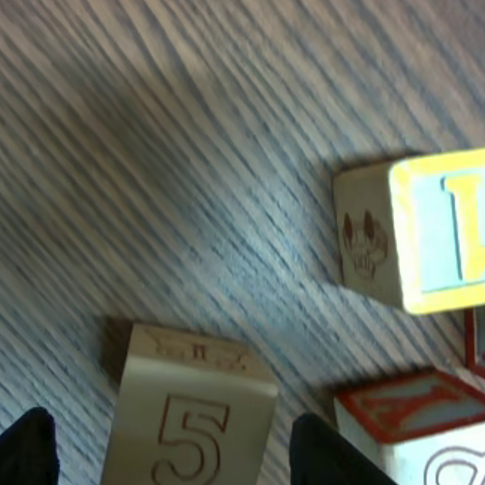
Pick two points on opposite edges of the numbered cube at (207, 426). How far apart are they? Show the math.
Physical size ≈ 2.9 cm
Opposite edges: (117, 408), (265, 439)
Size in the image = √((265 - 117)² + (439 - 408)²) = 151 px
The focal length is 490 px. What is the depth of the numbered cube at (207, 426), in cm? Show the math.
Depth = focal length · physical size / size in the image = 490 · 2.9 / 151 = 9.4 cm
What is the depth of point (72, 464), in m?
0.123
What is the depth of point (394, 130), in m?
0.120
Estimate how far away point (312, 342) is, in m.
0.124
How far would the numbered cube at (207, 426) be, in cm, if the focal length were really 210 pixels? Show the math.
Depth = focal length · physical size / size in the image = 210 · 2.9 / 151 = 4.0 cm
